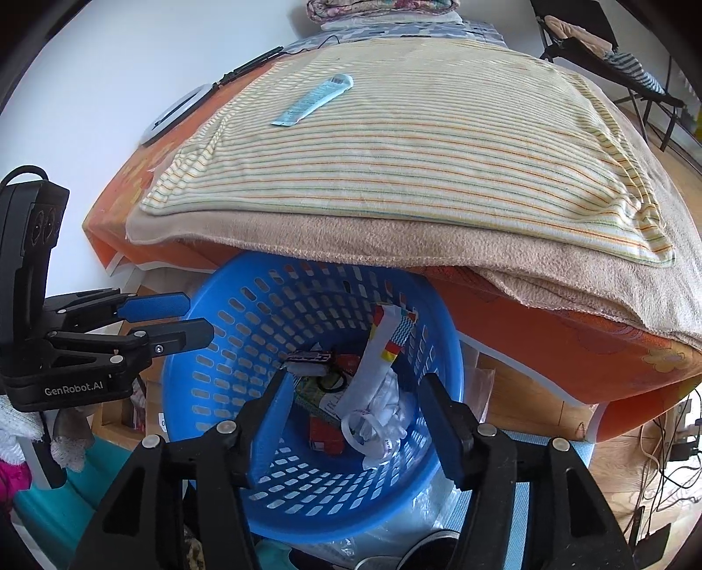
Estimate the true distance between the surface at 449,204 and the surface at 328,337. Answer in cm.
29.8
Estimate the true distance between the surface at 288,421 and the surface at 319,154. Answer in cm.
36.0
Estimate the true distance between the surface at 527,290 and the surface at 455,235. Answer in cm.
4.8
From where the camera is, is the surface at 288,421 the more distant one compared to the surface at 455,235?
Yes.
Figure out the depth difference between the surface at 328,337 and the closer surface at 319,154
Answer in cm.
21.7
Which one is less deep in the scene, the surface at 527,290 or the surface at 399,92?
surface at 527,290
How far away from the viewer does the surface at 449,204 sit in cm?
13.4
